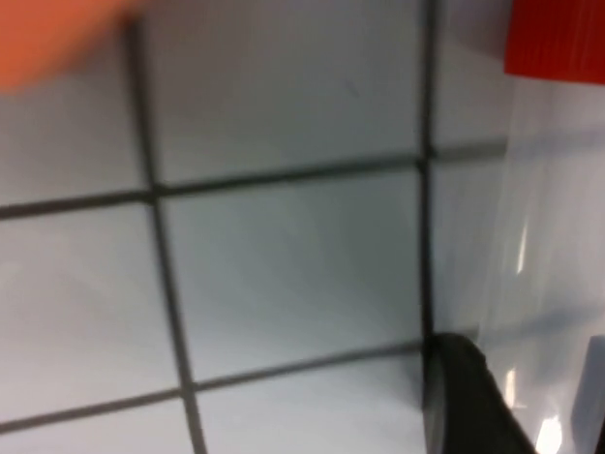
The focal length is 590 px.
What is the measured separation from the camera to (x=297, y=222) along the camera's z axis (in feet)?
0.395

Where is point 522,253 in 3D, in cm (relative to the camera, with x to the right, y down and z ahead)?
(5.0, 0.6, 13.4)

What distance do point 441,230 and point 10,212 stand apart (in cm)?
8.6

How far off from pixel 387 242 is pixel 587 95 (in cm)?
5.3

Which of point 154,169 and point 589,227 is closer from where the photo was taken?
point 154,169

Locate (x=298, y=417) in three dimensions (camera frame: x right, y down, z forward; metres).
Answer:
(-0.001, 0.043, 0.134)

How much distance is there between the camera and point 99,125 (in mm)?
107

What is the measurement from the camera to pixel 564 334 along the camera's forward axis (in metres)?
0.143

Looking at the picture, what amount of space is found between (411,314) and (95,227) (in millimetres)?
70

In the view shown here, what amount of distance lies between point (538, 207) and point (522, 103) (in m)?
0.024

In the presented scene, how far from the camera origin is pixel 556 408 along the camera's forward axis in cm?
14.9

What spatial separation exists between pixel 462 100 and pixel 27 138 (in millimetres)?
83

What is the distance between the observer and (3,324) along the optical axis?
113 millimetres

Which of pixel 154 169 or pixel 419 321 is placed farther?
pixel 419 321

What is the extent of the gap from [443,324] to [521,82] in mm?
55

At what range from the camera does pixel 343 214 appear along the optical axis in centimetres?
12.2

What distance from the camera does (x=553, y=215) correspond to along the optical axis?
13.3 centimetres

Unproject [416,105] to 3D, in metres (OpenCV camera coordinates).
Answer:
(0.023, -0.024, 0.119)

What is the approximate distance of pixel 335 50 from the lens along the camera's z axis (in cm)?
11.1

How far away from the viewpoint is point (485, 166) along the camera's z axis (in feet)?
0.413
